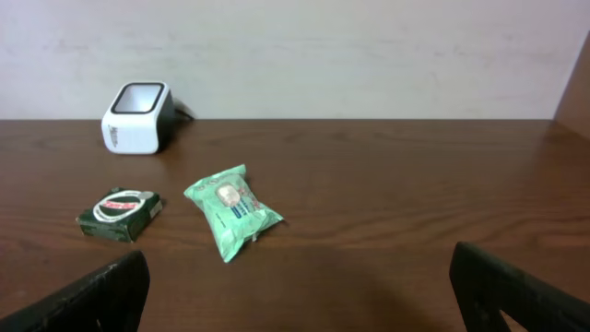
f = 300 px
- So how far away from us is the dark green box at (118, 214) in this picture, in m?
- 0.324 m.
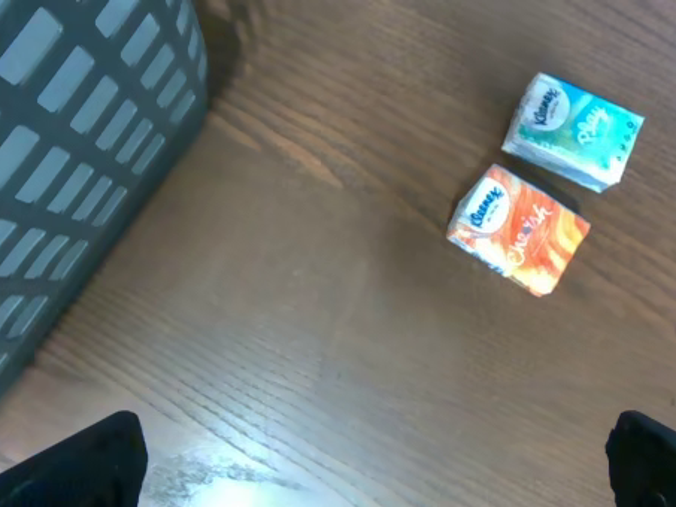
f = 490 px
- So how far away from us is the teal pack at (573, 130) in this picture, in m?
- 0.306 m.
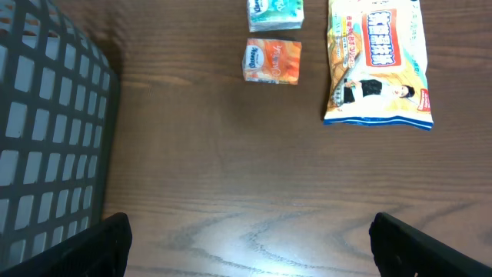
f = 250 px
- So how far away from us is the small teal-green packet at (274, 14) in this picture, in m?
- 0.333 m.
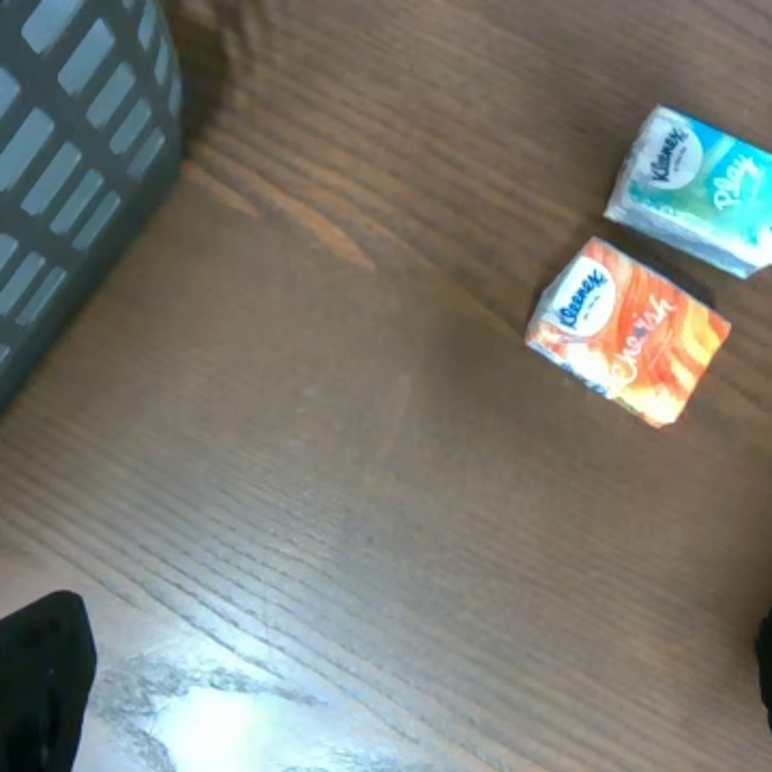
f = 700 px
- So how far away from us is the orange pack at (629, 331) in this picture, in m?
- 0.298 m.
